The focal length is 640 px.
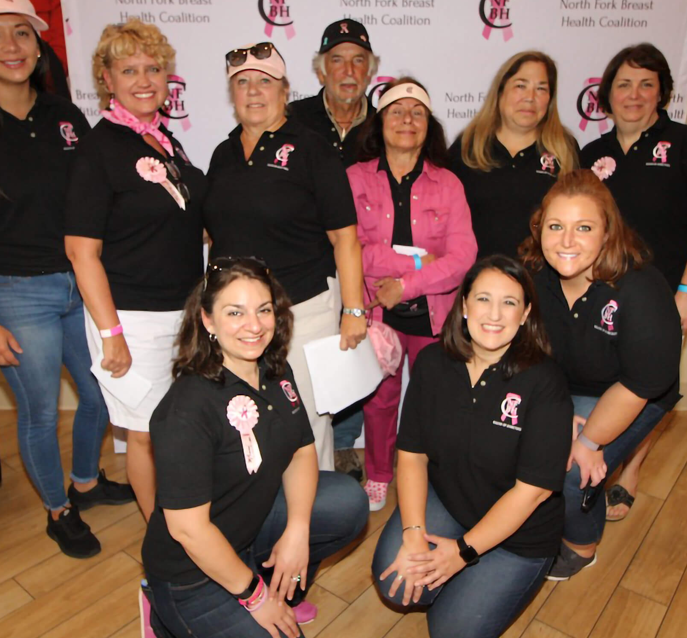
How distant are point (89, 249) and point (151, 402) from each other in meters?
0.54

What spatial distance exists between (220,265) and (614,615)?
5.65 ft

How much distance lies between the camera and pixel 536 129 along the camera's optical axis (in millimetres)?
2486

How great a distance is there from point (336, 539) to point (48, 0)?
2620 mm

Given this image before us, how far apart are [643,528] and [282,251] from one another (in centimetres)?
182

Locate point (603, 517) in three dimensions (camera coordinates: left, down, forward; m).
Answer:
(-0.94, 0.72, 2.33)

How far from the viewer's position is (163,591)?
171 centimetres

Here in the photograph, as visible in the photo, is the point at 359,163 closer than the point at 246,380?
No

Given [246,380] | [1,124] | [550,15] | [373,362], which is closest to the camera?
[246,380]

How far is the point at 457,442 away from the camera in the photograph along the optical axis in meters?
1.88

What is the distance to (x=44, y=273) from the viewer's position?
2122mm

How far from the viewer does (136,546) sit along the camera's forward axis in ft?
8.05

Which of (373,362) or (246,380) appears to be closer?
(246,380)

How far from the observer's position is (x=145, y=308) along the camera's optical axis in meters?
2.07

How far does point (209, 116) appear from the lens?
3.03 meters

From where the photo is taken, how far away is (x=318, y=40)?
9.59ft

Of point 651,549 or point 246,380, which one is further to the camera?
point 651,549

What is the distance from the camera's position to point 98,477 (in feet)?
8.98

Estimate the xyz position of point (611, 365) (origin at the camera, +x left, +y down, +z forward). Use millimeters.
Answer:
(-851, 148, 2060)

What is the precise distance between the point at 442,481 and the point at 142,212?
1.25 metres

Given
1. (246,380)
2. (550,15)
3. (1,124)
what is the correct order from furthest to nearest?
(550,15) → (1,124) → (246,380)

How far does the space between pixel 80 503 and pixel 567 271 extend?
2.13m

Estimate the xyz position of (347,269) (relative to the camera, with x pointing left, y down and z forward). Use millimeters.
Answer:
(-15, -171, 2234)
